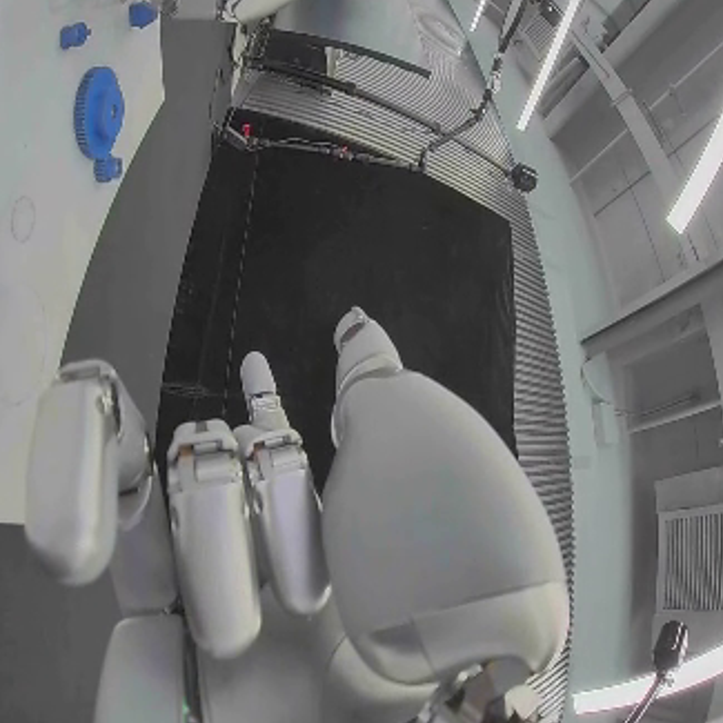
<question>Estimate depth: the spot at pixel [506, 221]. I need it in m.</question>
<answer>1.38 m</answer>
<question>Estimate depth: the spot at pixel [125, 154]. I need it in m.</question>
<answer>0.22 m</answer>
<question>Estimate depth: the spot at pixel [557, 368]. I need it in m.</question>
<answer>1.48 m</answer>
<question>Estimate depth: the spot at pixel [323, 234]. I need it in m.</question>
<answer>0.98 m</answer>
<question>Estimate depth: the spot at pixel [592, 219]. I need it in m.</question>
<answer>2.37 m</answer>
